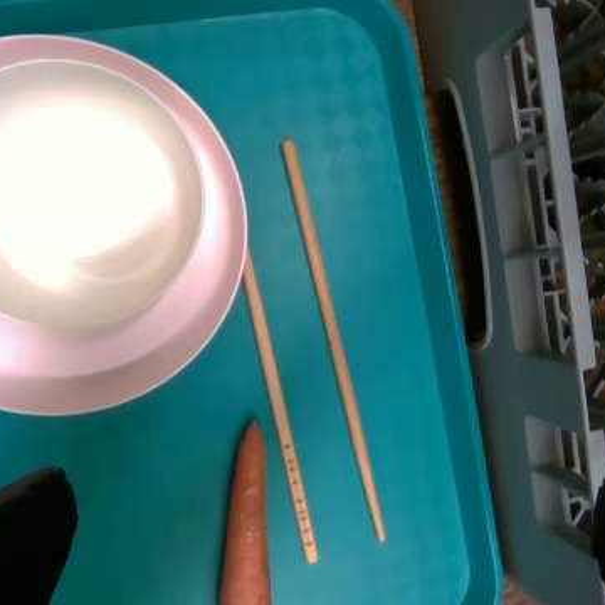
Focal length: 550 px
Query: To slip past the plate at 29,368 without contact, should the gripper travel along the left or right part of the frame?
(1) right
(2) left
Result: 1
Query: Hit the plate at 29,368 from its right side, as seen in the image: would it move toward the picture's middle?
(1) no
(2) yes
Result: 1
